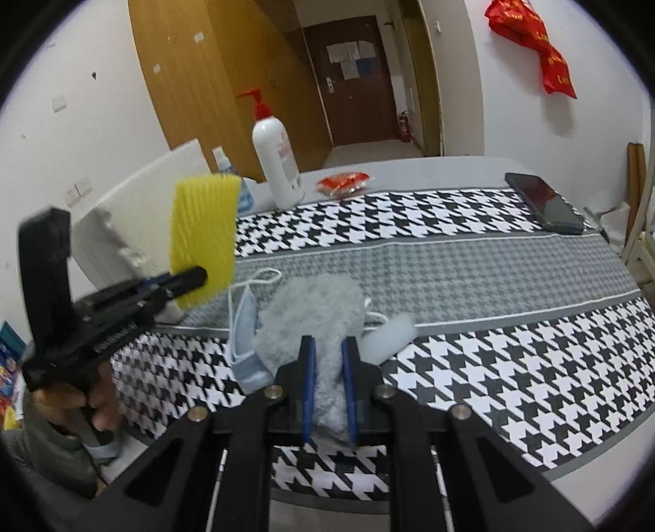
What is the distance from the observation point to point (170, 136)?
47.42 inches

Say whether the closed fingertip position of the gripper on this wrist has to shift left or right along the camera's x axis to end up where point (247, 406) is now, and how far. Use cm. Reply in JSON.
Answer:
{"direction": "left", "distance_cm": 2.7}

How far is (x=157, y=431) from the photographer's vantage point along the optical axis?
0.491 ft

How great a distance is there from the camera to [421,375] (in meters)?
0.15

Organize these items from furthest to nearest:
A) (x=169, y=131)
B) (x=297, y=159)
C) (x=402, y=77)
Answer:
(x=402, y=77)
(x=297, y=159)
(x=169, y=131)

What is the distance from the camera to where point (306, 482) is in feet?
0.37

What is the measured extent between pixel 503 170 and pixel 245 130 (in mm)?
1330

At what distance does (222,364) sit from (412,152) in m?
3.19

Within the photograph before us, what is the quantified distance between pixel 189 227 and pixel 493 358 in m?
0.24

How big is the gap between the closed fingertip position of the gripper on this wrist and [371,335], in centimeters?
5.0

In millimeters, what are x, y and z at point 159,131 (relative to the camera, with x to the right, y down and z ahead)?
(-1099, -959, 1142)

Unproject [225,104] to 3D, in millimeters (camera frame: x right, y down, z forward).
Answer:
(-577, -976, 1074)

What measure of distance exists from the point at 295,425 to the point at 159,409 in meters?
0.19

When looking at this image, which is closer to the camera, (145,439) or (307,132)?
(145,439)

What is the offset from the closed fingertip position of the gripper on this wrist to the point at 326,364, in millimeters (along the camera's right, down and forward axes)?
(-2, 5, -11)

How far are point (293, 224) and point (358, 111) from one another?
3.63m

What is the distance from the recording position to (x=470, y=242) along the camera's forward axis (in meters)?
0.23

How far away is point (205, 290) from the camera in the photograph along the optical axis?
0.20m

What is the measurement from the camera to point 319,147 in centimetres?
272.3

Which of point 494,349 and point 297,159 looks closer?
point 494,349

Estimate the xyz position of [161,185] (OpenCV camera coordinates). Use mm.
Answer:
(-177, -100, 211)

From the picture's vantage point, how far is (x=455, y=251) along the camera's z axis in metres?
0.23

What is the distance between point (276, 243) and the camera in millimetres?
316

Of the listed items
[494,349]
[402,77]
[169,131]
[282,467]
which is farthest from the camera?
[402,77]

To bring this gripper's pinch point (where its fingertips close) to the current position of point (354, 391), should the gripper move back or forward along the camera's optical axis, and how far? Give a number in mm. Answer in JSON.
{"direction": "back", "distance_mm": 48}

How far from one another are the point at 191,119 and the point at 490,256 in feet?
5.41

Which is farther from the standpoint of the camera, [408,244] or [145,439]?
[408,244]
